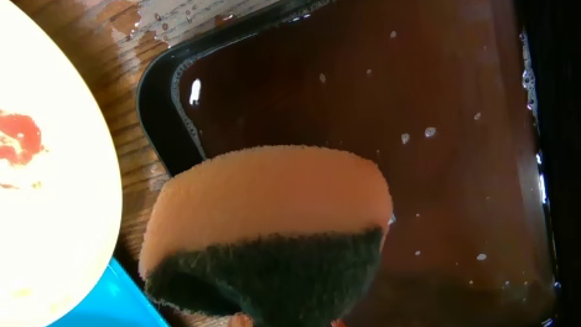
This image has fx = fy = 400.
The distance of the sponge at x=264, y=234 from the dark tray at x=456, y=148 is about 18.4 centimetres.
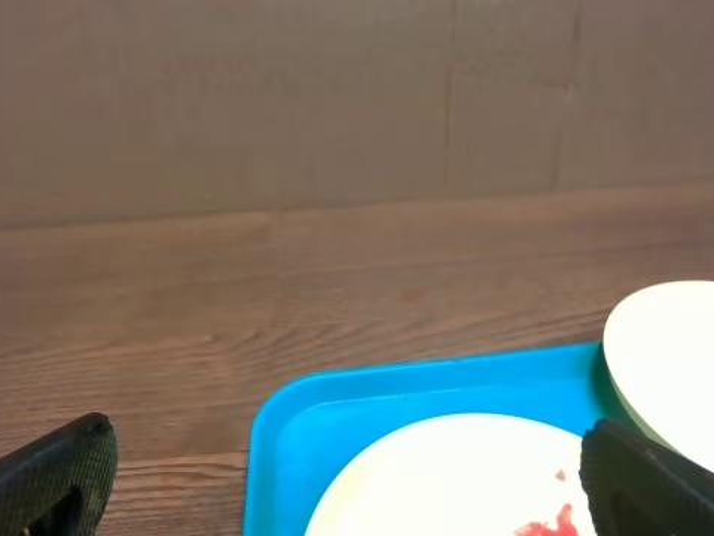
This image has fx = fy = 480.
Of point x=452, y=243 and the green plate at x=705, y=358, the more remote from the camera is point x=452, y=243.
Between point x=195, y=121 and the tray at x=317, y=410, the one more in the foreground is the tray at x=317, y=410.
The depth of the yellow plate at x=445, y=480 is 26.8 centimetres.
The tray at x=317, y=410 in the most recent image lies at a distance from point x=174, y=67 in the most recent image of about 41.9 centimetres.
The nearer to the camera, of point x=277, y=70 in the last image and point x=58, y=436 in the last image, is point x=58, y=436 in the last image.
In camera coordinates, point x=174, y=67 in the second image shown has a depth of 53.2 centimetres.
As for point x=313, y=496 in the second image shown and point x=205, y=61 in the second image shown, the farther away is point x=205, y=61 in the second image shown.
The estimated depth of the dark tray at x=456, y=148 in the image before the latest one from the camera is 22.3 centimetres.
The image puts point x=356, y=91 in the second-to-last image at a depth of 20.8 centimetres.
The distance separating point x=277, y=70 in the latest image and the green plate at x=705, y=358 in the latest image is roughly 48.3 centimetres.
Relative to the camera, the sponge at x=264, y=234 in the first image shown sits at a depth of 6.7 centimetres.
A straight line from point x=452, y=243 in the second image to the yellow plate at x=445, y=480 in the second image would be 29.4 centimetres long.
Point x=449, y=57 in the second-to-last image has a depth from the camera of 20.6 centimetres.
